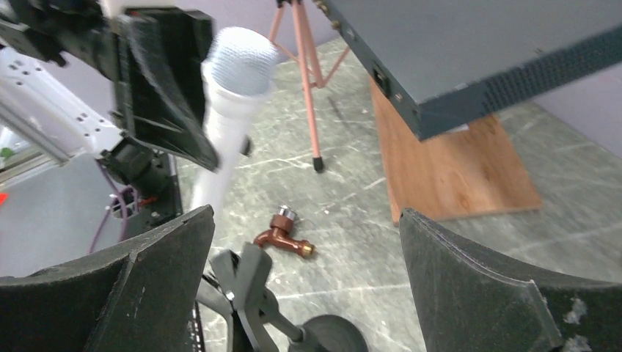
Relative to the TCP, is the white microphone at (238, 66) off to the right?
No
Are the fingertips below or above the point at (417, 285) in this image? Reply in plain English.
The fingertips appear above the point at (417, 285) in the image.
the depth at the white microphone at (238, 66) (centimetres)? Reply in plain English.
The range from the camera to the white microphone at (238, 66) is 20.8 centimeters.
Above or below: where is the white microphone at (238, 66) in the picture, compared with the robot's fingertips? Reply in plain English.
In the picture, the white microphone at (238, 66) is above the robot's fingertips.
